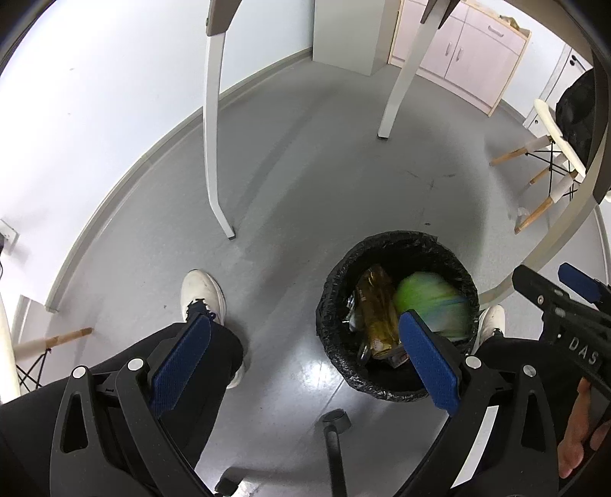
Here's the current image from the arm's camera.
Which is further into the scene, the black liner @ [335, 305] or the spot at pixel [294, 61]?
The spot at pixel [294, 61] sits farther back.
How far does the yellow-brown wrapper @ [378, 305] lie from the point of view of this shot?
Around 39.0 cm.
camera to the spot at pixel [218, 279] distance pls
It's roughly 57.5 cm from the lens.
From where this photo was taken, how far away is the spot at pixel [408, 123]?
Close to 84.5 cm.
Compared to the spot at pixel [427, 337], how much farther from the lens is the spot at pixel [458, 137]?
Something like 75.9 cm.
